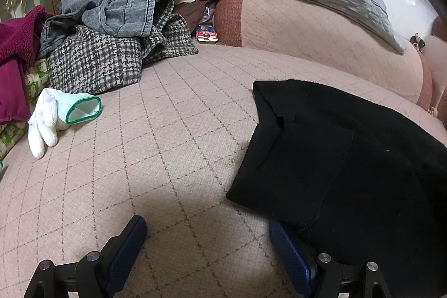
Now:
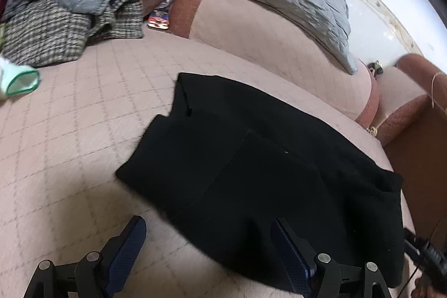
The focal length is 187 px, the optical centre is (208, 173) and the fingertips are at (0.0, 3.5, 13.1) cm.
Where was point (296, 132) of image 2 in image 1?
[379, 126]
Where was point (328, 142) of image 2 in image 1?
[407, 131]
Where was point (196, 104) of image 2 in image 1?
[283, 110]
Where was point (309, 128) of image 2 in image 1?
[387, 120]
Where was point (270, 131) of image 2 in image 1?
[358, 128]
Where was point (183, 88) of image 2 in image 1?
[263, 96]
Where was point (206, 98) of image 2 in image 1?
[290, 103]
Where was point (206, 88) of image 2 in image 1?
[286, 94]
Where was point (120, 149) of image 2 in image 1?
[217, 168]
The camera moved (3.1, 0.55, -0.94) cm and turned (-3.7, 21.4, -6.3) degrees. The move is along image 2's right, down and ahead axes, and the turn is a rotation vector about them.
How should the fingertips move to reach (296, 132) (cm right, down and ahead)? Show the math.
Match in image 1: (379, 126)
Lens distortion: too large to triangulate
Depth by eye ~ 21.7 cm
Right of the camera ~ 11.2 cm
Down from the camera ~ -5.2 cm
From the fingertips = (right, down, depth) - fingertips = (11.2, -5.2, 21.7) - (0.0, 3.5, 13.1) = (11.2, -8.7, 8.6) cm
Would closing now pinch that exact spot? no
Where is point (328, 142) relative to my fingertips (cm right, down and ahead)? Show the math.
Match in image 1: (407, 131)
Lens distortion: too large to triangulate
Depth by eye ~ 22.6 cm
Right of the camera ~ 17.2 cm
Down from the camera ~ -4.5 cm
From the fingertips = (right, down, depth) - fingertips = (17.2, -4.5, 22.6) - (0.0, 3.5, 13.1) = (17.2, -8.0, 9.5) cm
Would closing now pinch that exact spot? no
